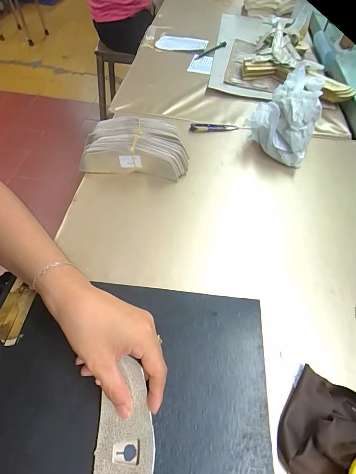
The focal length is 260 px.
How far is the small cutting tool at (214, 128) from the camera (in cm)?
54.0
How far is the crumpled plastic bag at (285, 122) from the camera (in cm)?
50.1
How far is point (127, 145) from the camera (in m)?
0.430
